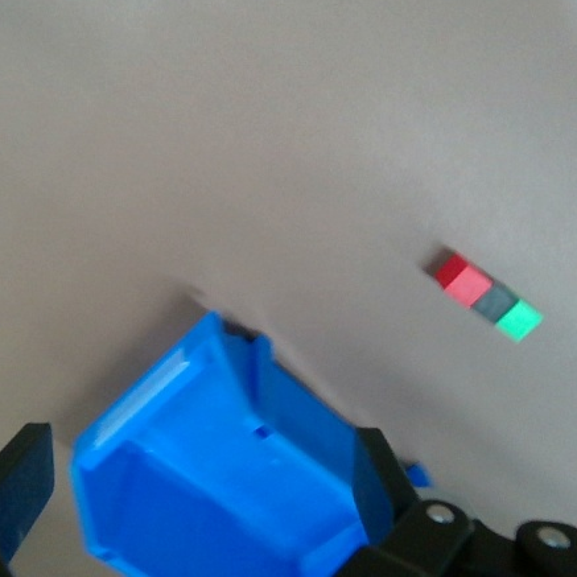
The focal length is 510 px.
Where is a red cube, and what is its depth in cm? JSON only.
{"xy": [462, 280], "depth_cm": 50.0}
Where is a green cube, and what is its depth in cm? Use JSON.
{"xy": [520, 320], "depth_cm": 50.3}
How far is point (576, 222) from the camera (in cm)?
50.5
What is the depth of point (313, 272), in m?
0.54
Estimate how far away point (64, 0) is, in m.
0.45
